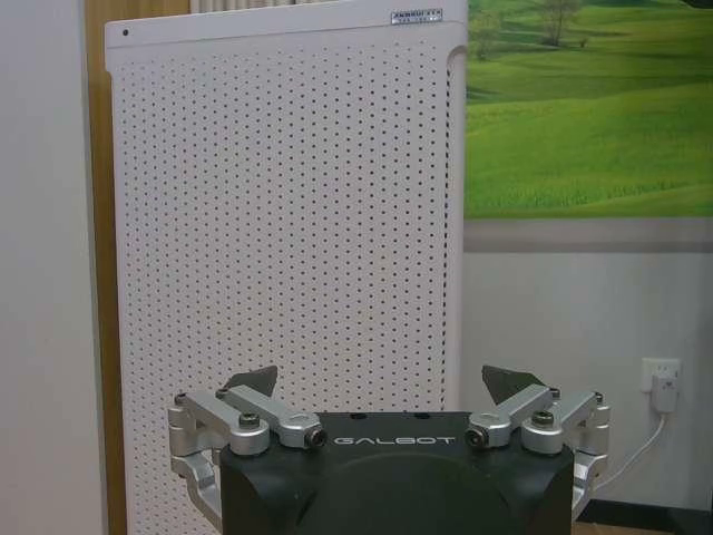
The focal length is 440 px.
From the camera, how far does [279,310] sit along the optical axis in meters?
0.65

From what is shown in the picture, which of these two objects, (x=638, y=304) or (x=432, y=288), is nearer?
(x=432, y=288)

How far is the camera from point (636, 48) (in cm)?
100.4

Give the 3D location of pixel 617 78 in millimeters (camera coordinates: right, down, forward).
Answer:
(608, -460, 1017)

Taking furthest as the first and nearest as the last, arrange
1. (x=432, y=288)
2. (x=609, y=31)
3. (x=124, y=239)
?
1. (x=609, y=31)
2. (x=124, y=239)
3. (x=432, y=288)

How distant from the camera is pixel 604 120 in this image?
3.376ft

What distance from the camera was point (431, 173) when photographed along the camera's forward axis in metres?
0.60

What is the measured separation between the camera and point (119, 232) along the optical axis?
68.9 centimetres

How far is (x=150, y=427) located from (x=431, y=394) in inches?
17.81

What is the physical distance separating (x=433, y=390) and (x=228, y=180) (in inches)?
16.84

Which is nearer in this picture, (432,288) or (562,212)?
(432,288)

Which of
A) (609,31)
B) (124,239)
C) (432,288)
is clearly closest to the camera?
(432,288)

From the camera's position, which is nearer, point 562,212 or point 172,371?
point 172,371

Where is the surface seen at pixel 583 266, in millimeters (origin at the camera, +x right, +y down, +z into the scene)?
(549, -19, 1064)

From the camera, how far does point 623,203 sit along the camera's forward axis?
1036 mm

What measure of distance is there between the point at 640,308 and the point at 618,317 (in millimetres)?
51

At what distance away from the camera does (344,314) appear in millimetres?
635

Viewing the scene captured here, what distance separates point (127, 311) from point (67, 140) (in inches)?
12.26

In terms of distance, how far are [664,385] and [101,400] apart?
1.20m

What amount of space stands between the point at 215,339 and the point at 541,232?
31.81 inches

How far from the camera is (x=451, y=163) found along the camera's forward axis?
0.60 meters

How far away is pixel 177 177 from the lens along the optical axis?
0.66m

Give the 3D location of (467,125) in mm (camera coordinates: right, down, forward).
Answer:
(272, -372, 1088)
